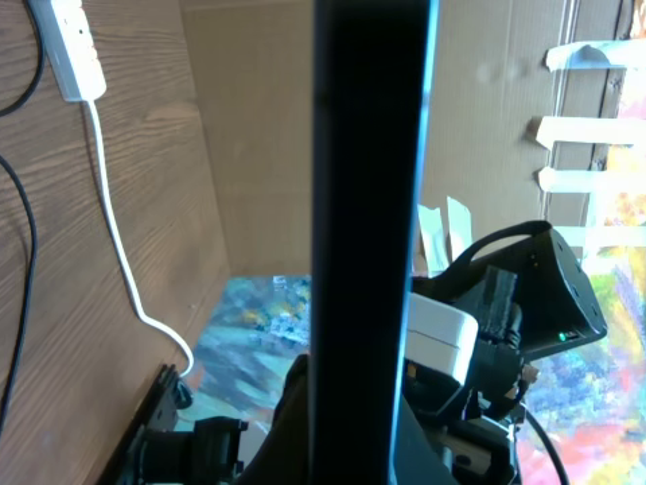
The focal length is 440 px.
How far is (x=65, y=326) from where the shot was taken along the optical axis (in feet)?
1.563

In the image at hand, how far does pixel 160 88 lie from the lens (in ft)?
2.429

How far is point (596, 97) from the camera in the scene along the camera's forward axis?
2.869ft

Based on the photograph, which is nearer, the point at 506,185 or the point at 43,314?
the point at 43,314

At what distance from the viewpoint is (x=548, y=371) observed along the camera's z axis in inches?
46.77

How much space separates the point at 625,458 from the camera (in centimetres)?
129.1

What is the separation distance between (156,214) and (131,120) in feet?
0.489

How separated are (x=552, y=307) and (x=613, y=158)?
35.71 inches

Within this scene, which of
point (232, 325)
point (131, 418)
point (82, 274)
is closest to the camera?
point (82, 274)

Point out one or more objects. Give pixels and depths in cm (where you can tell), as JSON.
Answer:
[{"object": "dark slab", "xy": [374, 202]}, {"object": "strip", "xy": [76, 47], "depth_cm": 47.8}]

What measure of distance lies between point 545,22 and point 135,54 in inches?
29.16

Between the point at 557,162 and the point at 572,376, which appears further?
the point at 572,376

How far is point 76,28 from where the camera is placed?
0.479 m

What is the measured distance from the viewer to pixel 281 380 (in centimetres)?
122.8

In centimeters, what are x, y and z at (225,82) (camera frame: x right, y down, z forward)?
(-19.9, -32.6, 89.5)

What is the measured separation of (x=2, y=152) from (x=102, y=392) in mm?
299

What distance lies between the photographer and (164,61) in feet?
2.487

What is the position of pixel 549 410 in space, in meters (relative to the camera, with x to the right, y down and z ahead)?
(0.655, 0.484, 1.243)
